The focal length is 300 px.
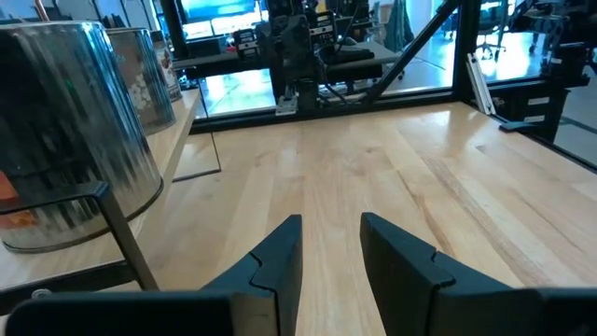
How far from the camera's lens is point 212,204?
1.465 feet

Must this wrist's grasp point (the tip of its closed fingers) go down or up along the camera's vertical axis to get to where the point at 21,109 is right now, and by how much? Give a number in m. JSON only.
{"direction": "up", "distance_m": 0.042}

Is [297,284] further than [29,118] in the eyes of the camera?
No

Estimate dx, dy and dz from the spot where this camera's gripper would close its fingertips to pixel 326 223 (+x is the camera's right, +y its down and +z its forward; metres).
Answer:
(0.021, 0.046, 0.264)

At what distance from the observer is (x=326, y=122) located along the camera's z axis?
28.07 inches

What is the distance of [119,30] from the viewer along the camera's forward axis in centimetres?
25.2

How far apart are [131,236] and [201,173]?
0.435 metres

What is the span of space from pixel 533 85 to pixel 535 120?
0.094 m

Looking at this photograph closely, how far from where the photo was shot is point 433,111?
2.274 ft

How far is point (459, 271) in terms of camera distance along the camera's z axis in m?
0.064

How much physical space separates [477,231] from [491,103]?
432 millimetres

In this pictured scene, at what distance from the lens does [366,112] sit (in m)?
0.739

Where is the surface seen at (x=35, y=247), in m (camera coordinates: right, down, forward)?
(-0.122, 0.035, 0.137)

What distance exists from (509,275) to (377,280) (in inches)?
10.00

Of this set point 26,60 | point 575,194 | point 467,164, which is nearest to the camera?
point 26,60

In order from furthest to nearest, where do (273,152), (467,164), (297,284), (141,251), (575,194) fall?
(273,152), (467,164), (575,194), (141,251), (297,284)

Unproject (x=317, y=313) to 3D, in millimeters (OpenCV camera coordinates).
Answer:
(14, 124, 263)

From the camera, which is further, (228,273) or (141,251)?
(141,251)

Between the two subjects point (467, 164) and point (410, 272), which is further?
point (467, 164)

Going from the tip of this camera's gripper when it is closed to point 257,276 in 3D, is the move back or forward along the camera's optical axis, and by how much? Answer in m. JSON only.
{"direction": "back", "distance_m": 0.047}

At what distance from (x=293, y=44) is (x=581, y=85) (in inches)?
27.10

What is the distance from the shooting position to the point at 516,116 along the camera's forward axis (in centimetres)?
75.2

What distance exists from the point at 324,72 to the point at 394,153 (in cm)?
29.1

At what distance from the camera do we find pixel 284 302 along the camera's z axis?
6.8 cm

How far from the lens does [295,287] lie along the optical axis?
0.271 feet

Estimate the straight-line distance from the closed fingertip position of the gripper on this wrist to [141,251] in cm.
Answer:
8.9

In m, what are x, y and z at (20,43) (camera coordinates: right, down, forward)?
(-0.100, -0.045, 0.106)
